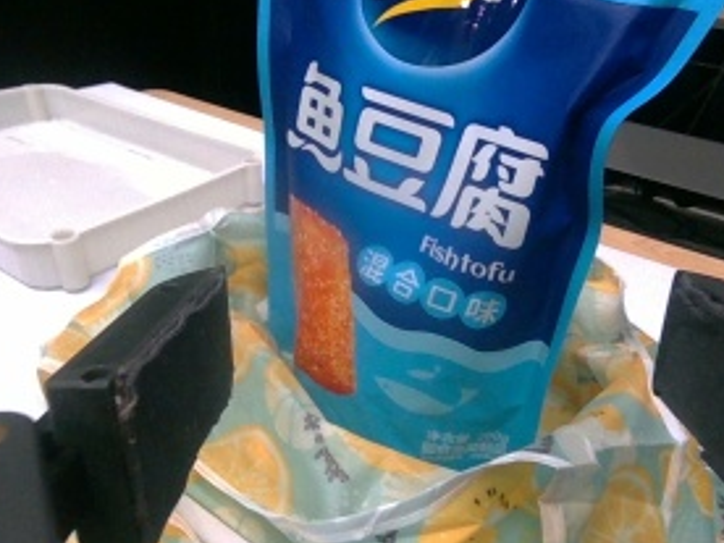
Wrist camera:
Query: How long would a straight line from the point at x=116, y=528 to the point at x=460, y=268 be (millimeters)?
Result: 142 millimeters
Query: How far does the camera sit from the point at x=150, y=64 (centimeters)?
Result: 125.6 centimeters
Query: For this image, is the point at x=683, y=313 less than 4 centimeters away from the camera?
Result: No
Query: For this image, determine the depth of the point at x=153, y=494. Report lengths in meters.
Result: 0.071 meters
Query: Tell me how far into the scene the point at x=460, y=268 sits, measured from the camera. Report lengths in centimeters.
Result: 19.3 centimeters
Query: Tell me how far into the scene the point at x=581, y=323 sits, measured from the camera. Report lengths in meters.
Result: 0.295 meters
